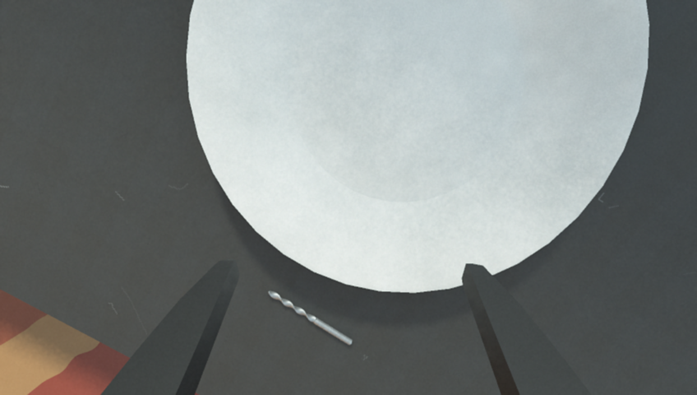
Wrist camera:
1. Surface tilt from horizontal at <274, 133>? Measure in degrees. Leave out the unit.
19
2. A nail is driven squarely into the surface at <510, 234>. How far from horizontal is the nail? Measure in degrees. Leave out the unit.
63
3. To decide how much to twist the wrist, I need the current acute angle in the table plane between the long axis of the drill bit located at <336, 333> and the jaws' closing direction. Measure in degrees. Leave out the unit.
33
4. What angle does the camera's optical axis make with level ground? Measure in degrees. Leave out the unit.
78
